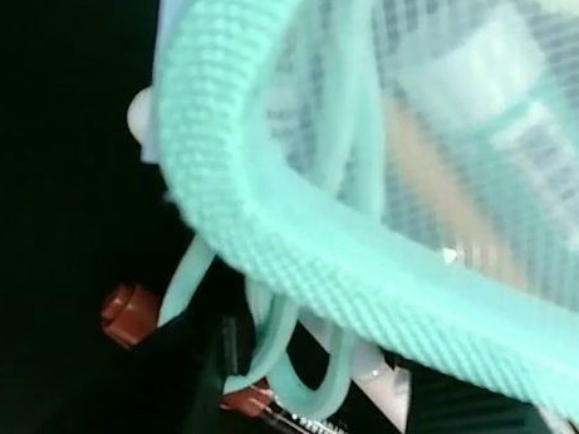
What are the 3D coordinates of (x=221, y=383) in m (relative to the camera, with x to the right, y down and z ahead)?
(-0.014, 0.034, 0.118)

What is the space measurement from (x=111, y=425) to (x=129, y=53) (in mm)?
65

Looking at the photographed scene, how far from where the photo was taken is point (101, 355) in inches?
5.67

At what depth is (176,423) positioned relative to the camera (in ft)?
0.291

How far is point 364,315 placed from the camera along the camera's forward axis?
0.090 metres

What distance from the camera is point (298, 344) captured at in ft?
0.438

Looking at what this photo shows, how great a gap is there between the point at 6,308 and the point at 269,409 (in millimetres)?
68

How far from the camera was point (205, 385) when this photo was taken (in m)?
0.103

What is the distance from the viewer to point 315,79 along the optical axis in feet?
0.332

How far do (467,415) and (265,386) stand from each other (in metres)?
0.053

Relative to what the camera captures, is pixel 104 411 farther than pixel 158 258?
No

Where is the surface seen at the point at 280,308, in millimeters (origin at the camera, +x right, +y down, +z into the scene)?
(-2, 19, 118)

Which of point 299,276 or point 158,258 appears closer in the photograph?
point 299,276

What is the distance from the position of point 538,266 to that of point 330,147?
5.2 cm

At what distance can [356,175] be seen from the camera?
0.106 meters

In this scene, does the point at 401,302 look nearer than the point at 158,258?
Yes

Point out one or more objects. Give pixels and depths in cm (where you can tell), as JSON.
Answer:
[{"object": "tube", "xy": [526, 151]}, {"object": "black pen", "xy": [325, 429], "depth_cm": 15.2}]

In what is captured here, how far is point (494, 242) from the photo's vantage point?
0.385ft
